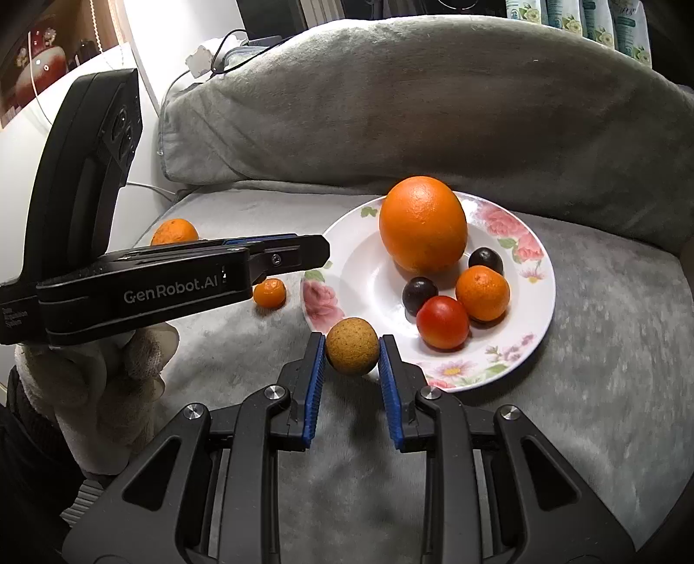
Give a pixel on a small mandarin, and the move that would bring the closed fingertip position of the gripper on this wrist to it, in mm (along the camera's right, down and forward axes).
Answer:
(269,293), offset (-65, -21, 79)

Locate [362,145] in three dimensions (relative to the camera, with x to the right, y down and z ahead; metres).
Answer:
(0.014, -0.133, 0.254)

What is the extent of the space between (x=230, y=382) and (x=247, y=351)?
29mm

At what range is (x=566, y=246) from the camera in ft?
0.612

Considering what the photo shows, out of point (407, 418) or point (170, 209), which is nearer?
point (407, 418)

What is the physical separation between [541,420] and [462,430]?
0.356 feet

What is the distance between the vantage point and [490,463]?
5.7 centimetres

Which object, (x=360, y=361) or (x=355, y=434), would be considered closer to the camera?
(x=360, y=361)

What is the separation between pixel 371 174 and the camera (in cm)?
28.8

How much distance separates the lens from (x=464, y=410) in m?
0.067

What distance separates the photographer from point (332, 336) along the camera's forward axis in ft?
0.377

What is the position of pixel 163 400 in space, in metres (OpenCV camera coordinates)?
(-0.158, 0.108, 0.169)

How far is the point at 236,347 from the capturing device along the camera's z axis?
199 millimetres

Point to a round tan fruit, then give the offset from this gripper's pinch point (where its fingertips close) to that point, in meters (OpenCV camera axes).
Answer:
[351,350], offset (0.000, -0.005, -0.021)

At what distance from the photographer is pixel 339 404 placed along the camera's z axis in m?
0.152

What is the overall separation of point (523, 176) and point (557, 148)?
49 millimetres

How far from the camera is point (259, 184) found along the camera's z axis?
380mm

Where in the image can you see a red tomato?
(443, 322)

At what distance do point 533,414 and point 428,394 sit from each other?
0.104m

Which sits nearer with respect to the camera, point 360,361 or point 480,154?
point 360,361
